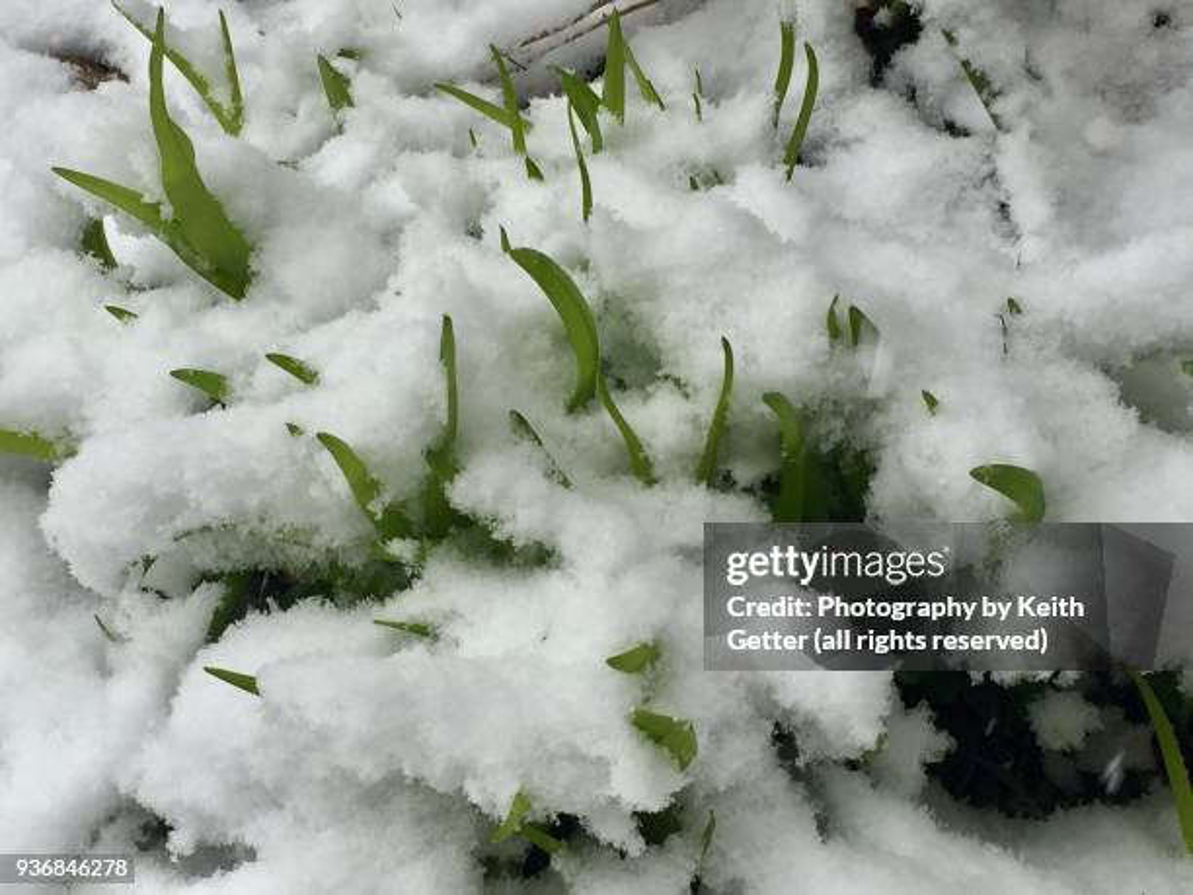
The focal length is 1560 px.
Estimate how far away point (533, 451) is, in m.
0.679
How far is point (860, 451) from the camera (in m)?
0.687
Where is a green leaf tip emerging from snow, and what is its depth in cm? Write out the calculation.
Pixel: (716, 420)
Opposite edges: (704, 484), (731, 346)
Span in pixels = sqrt((731 - 704)^2 + (484 - 346)^2) = 141 px
Physical span ≈ 6.1 cm
Depth = focal length * physical span / span in pixels = 1560 * 6.1 / 141 = 67.5 cm
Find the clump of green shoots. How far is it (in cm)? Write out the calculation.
Pixel: (182, 194)
Opposite edges: (158, 12), (232, 297)
Span in pixels = sqrt((232 - 158)^2 + (297 - 12)^2) = 294 px
Physical span ≈ 13.9 cm
Depth = focal length * physical span / span in pixels = 1560 * 13.9 / 294 = 73.8 cm
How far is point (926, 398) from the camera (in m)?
0.656
